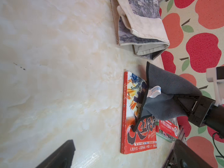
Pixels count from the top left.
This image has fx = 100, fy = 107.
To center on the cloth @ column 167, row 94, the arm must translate right.
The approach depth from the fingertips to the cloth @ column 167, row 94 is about 219 mm.
